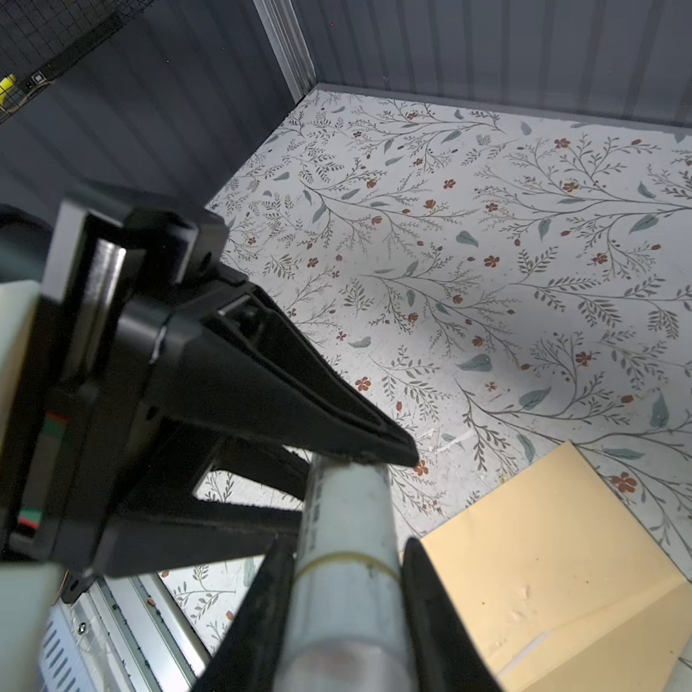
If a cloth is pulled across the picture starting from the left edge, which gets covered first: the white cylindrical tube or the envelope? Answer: The white cylindrical tube.
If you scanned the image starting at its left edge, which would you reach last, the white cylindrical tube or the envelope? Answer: The envelope.
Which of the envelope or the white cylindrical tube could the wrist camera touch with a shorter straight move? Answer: The white cylindrical tube.
